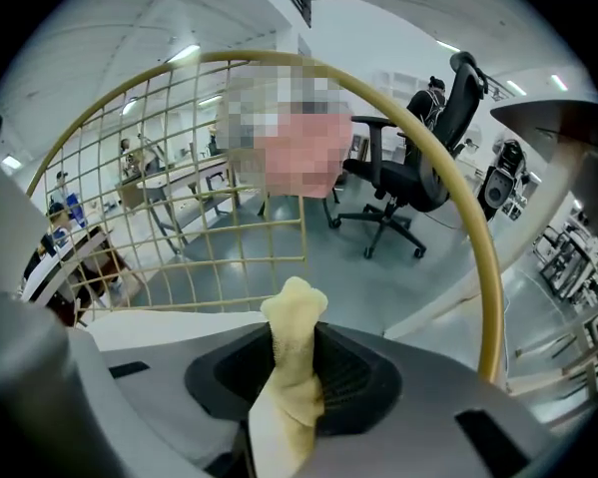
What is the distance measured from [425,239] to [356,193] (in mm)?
940

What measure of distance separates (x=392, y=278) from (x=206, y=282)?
1.025 metres

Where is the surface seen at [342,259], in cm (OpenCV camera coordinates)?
(25.6, 12.1, 84.4)

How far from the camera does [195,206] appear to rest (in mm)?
1141

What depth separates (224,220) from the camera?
1.265 metres

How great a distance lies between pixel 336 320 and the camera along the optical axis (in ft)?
1.864

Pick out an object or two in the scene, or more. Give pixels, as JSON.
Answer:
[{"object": "cloth", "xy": [294, 338]}, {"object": "seat", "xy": [148, 328]}]

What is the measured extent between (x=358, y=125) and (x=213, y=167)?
2610 millimetres

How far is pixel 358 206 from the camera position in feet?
4.606

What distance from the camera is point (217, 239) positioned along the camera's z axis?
102.0 cm

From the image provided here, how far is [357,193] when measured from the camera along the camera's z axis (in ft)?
5.530

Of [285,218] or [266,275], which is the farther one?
[285,218]

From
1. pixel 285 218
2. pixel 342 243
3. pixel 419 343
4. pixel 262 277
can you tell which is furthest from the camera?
pixel 285 218

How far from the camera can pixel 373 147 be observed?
1.975ft

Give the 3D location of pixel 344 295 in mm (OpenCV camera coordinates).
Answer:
(217, 267, 660)

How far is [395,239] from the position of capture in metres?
0.981

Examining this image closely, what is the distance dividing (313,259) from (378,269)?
374 mm

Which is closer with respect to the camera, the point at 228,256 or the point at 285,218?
the point at 228,256
